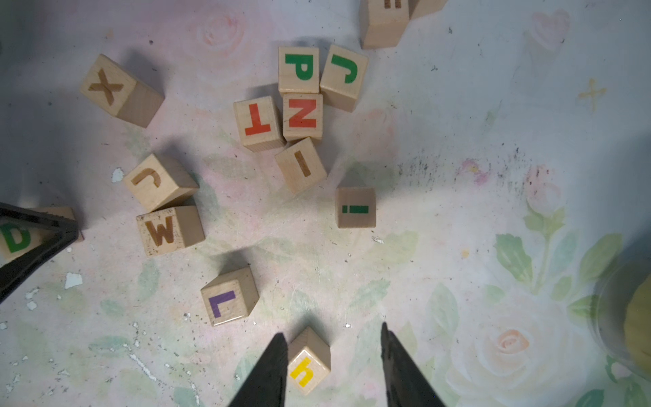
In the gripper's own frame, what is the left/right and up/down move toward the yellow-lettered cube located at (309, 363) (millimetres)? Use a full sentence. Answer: Aligning the claw with the yellow-lettered cube located at (309, 363) in the gripper's frame takes 15 millimeters to the left and 95 millimeters down.
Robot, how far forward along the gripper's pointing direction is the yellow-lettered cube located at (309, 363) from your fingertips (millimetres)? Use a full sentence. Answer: Along where the gripper points, the separation between its tips and the yellow-lettered cube located at (309, 363) is 49 millimeters.
